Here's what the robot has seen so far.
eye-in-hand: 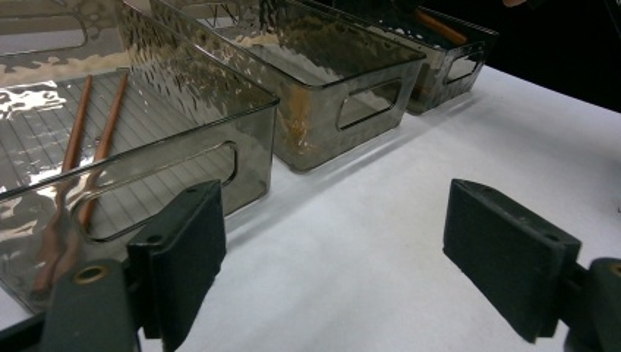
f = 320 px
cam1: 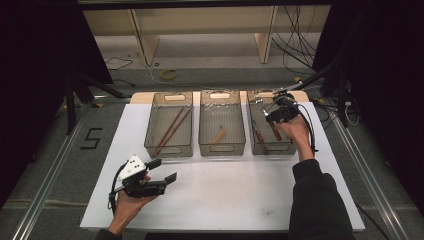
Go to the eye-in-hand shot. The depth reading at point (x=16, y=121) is 26.3 cm.
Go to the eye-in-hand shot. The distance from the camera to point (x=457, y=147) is 32.4 cm.
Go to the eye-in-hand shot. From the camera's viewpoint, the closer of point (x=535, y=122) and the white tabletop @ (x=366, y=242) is the white tabletop @ (x=366, y=242).
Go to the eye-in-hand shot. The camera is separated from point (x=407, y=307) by 17.9 cm.
